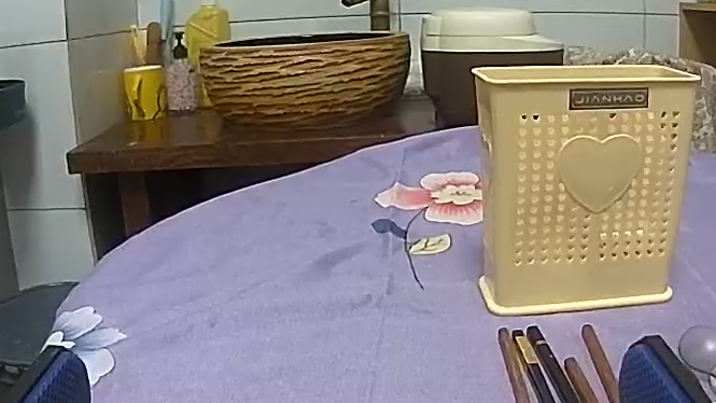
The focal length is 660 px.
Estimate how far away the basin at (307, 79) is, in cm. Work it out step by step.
Physical size ≈ 14.5 cm
Edge pixels: (303, 35), (309, 125)
Size in the image = √((309 − 303)² + (125 − 35)²) = 90 px
Depth = focal length × physical size / size in the image = 660 × 14.5 / 90 = 106.3 cm
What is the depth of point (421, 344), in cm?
38.9
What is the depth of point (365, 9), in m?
1.433
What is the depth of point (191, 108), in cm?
132.4
